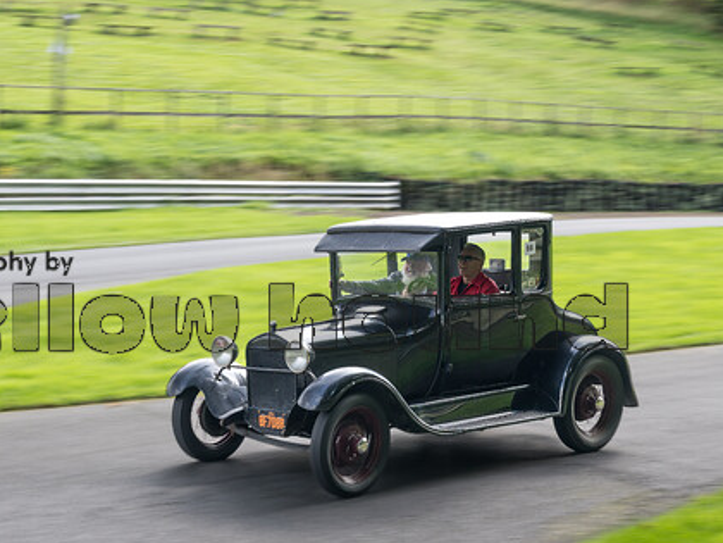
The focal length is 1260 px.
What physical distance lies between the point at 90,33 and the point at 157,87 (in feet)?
34.5

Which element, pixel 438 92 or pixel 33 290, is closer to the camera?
pixel 33 290

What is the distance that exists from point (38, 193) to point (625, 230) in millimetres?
12254

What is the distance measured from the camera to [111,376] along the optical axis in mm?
12200

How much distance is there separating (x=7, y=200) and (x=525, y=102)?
2858 centimetres

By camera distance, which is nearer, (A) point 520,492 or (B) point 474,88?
(A) point 520,492

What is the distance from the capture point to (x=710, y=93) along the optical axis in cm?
5499

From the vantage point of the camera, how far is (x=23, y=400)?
11.0m

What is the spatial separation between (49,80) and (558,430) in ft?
117

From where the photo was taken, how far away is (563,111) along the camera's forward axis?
161 ft

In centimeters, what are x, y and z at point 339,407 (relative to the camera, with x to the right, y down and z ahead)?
(-14, 86, 795)

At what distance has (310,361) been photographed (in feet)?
26.6

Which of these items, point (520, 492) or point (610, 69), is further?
point (610, 69)

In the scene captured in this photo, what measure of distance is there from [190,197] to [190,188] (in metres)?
0.34

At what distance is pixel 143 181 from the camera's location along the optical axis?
27.7 metres

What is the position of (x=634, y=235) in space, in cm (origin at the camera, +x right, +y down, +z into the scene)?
(545, -70, 2599)

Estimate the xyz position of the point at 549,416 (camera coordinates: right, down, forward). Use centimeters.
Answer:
(134, 104, 913)

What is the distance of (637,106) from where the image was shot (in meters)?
51.3

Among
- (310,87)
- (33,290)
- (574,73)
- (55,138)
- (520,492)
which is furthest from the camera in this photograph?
(574,73)

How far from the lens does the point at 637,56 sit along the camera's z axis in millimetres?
61359

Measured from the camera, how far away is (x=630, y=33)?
66.7 meters

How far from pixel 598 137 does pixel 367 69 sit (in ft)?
39.0

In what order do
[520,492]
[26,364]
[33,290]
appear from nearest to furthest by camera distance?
[520,492], [26,364], [33,290]
